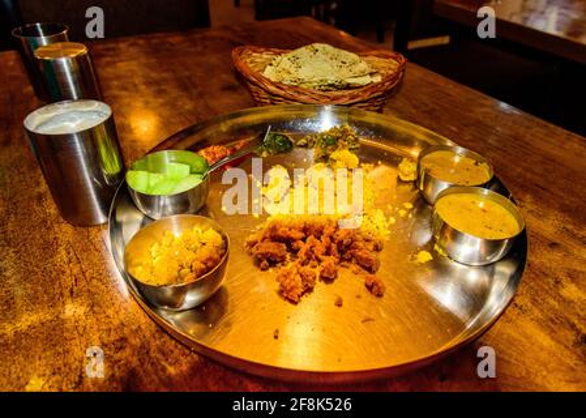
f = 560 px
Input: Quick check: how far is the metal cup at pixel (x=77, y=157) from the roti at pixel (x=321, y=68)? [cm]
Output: Close to 31.8 cm.
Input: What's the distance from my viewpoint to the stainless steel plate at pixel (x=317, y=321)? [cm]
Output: About 40.9 cm.
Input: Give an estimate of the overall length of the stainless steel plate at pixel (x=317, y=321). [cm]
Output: Roughly 30.2 cm.
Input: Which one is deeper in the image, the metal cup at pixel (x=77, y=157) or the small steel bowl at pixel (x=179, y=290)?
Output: It would be the metal cup.
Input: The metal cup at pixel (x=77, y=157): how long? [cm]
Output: About 10.7 cm.
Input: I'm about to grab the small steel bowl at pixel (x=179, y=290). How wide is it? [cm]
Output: It measures about 7.5 cm.
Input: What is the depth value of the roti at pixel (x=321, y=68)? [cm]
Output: It's 66.1 cm away.
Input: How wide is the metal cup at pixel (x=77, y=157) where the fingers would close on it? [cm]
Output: Something like 6.9 cm.
